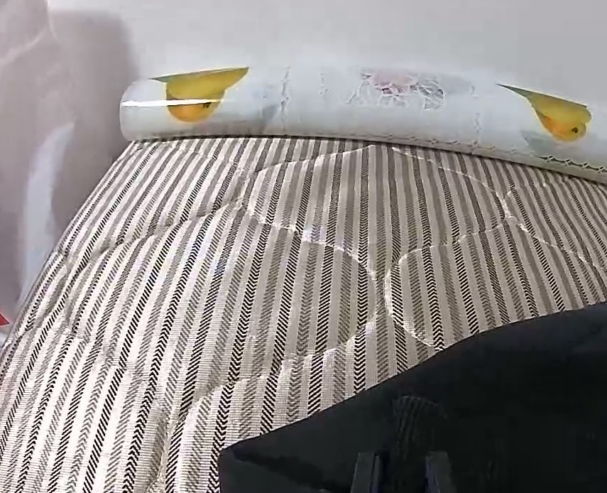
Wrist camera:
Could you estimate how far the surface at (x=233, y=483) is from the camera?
About 11.0 centimeters
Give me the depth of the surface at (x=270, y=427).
About 13.7 centimeters
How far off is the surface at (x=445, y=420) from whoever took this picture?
About 12.4 centimeters
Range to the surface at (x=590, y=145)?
About 25.1 centimeters
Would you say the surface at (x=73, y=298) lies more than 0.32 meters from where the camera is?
No
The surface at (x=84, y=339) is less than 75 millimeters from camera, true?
No
